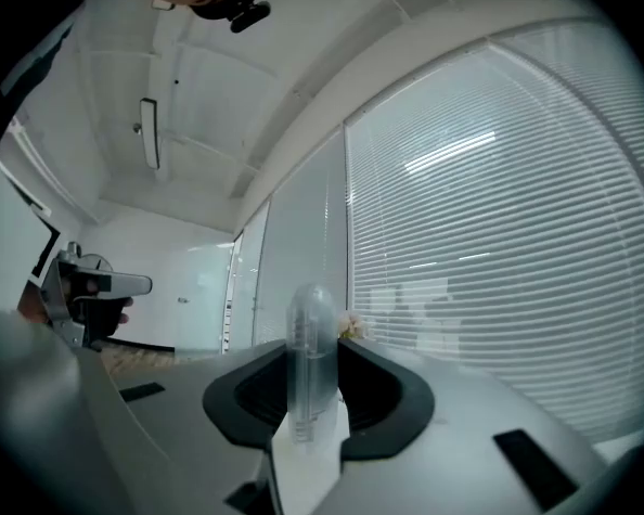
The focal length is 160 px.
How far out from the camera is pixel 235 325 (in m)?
1.83

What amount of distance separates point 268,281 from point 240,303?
85.0 cm

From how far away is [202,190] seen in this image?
2.40 metres

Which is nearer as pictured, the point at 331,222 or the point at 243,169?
the point at 331,222

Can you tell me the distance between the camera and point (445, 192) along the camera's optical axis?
39.2 centimetres

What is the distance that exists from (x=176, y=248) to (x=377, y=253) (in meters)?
3.01

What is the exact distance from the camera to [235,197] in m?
2.76

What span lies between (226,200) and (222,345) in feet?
8.31

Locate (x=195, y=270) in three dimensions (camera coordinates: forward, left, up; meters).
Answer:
(2.305, 2.065, -0.218)

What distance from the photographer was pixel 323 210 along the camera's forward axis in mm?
838

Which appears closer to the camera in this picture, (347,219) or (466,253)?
(466,253)

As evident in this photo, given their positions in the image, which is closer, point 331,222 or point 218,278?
point 331,222

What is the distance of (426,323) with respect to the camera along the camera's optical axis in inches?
15.25

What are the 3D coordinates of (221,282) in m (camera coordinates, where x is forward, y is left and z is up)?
(2.533, 1.704, -0.427)

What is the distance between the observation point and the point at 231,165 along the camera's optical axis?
2.03 m

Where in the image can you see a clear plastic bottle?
[309, 312]

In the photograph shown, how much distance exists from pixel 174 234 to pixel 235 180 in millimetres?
1356

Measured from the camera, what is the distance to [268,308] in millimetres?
1156
